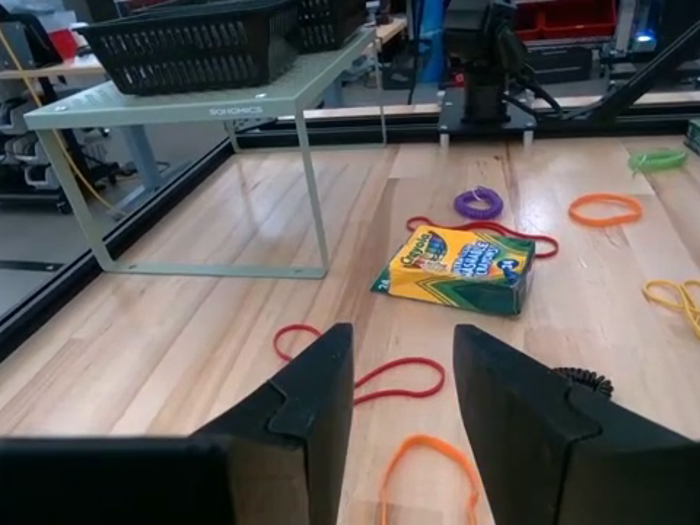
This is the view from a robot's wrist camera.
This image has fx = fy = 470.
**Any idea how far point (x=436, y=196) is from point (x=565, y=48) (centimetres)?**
Roughly 343.9 cm.

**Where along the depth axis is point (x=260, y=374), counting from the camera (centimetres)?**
Roughly 32.0 cm.

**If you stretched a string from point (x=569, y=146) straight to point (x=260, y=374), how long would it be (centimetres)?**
Roughly 47.8 cm.

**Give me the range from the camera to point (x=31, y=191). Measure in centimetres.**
Roughly 259.5 cm.

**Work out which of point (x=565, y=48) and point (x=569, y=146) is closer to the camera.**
Point (x=569, y=146).

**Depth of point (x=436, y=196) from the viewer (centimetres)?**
Roughly 51.0 cm.

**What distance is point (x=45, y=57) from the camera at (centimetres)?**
Roughly 210.8 cm.

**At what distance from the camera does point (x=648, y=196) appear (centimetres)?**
Roughly 45.7 cm.

